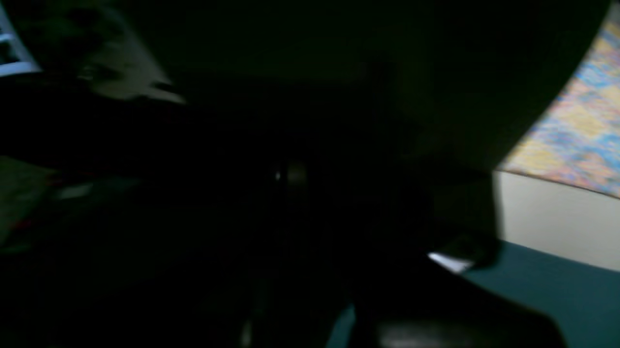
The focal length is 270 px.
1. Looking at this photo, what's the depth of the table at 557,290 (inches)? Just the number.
16.2
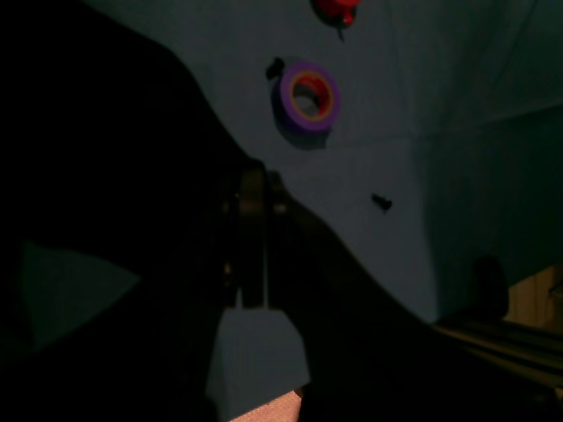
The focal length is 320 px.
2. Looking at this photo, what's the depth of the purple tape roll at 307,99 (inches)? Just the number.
9.6
